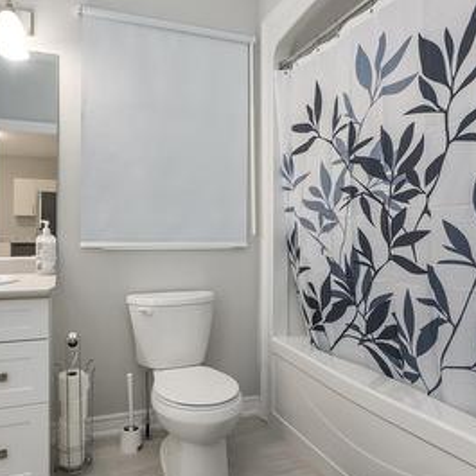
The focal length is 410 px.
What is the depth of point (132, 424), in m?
1.966
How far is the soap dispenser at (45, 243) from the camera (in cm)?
190.9
